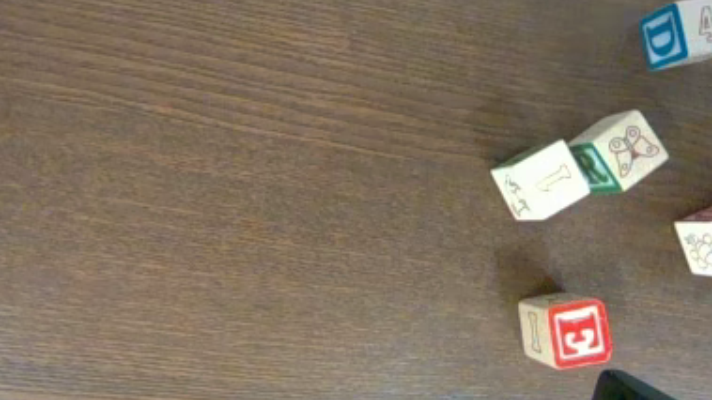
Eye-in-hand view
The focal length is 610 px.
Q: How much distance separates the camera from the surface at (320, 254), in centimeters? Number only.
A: 31.6
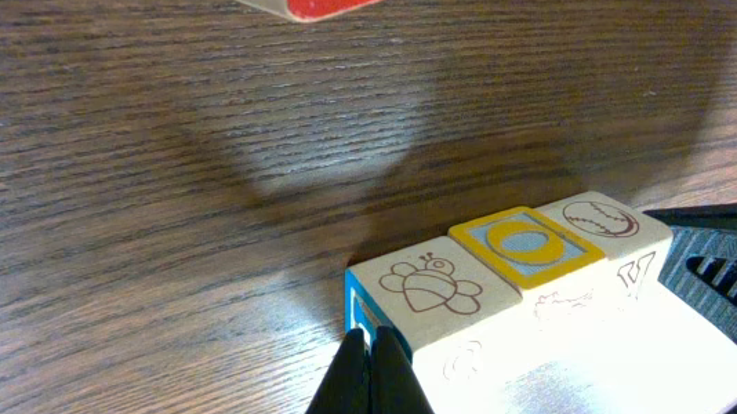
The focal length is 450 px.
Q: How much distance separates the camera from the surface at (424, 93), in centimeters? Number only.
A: 10.0
